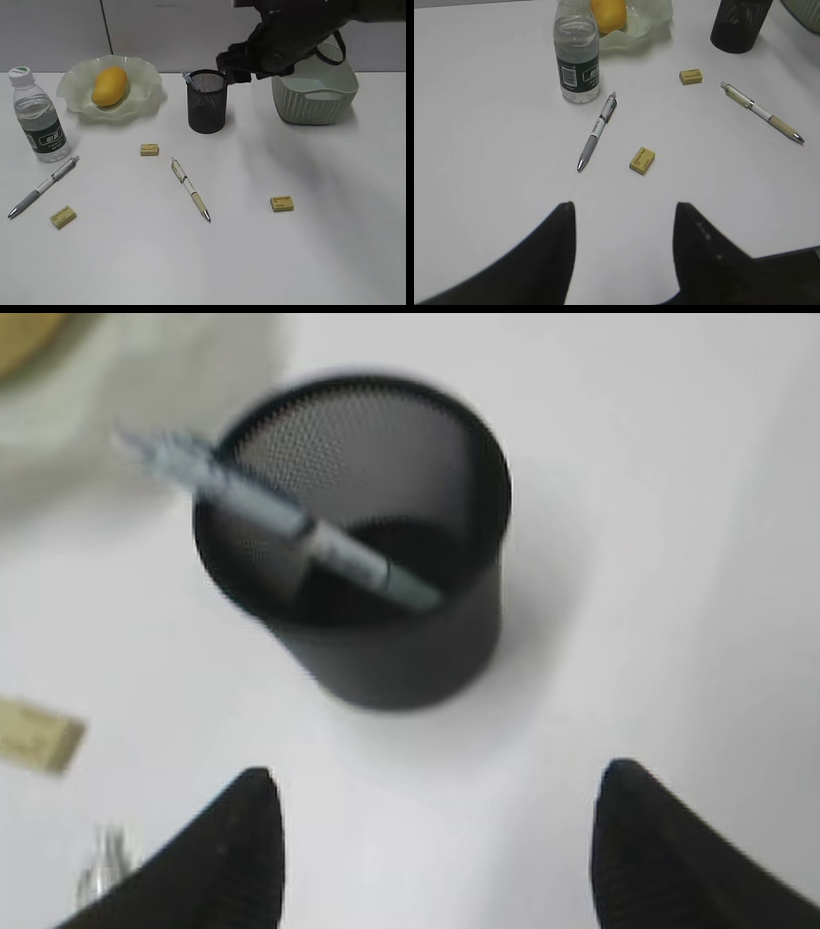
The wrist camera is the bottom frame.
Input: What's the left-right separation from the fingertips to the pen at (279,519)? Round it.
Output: 0.04 m to the left
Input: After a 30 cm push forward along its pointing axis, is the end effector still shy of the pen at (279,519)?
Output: nope
